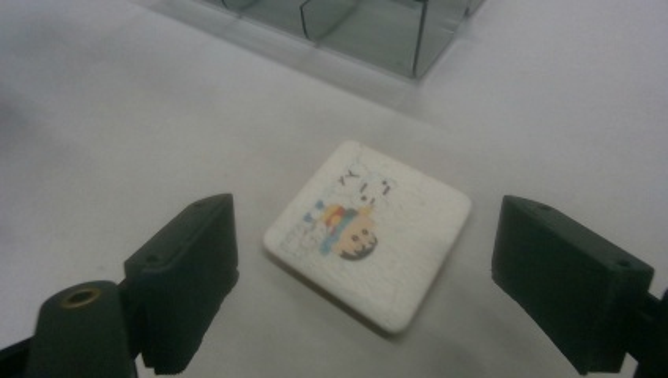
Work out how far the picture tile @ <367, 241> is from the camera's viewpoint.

124 mm.

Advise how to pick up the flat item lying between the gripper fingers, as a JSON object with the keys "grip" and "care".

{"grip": "close the fingers gently on two opposite edges or corners", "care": "avoid scraping the printed surface"}

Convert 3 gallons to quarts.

12 quarts

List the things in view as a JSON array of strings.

["white square tile with a cartoon print", "clear divided container", "two dark gripper fingers", "pale tabletop"]

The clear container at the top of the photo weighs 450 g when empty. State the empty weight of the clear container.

The clear container weighs 450 g when empty.

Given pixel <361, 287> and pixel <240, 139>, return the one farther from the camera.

Pixel <240, 139>.

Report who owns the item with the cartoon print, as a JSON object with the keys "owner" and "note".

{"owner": null, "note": "The photo can't show who owns it, so I can't tell."}

